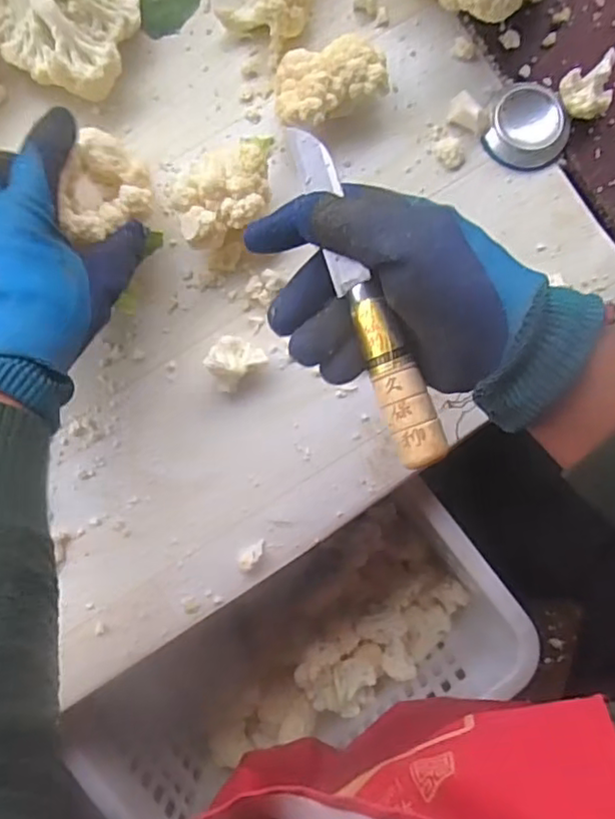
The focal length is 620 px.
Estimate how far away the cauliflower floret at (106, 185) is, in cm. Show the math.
Endpoints: (95, 127), (95, 242)
Real span ≈ 7.6 cm
Span in the image = 242 − 127 = 115 px
Depth = focal length × real span / span in the image = 620 × 7.6 / 115 = 41.0 cm
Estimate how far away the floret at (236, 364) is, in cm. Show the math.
Endpoints: (219, 388), (264, 350)
Real span ≈ 4.1 cm
Span in the image = √((264 − 219)² + (388 − 350)²) = 59 px
Depth = focal length × real span / span in the image = 620 × 4.1 / 59 = 43.1 cm
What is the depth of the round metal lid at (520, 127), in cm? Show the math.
Endpoints: (481, 139), (568, 139)
Real span ≈ 6.4 cm
Span in the image = 568 − 481 = 87 px
Depth = focal length × real span / span in the image = 620 × 6.4 / 87 = 45.6 cm
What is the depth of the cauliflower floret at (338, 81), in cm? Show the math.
Endpoints: (275, 81), (389, 81)
Real span ≈ 8.1 cm
Span in the image = 389 − 275 = 114 px
Depth = focal length × real span / span in the image = 620 × 8.1 / 114 = 44.1 cm
